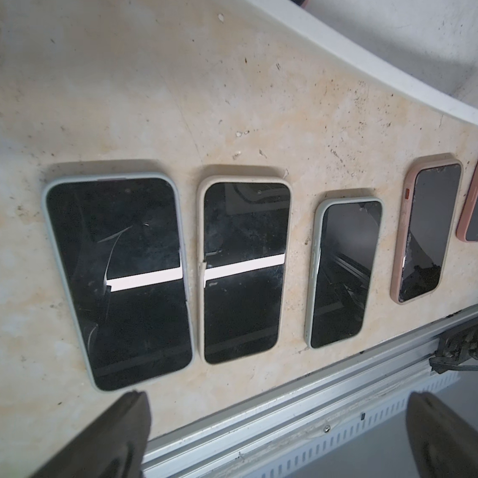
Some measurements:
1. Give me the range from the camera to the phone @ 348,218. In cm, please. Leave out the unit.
25.6
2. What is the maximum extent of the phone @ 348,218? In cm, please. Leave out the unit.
14.6
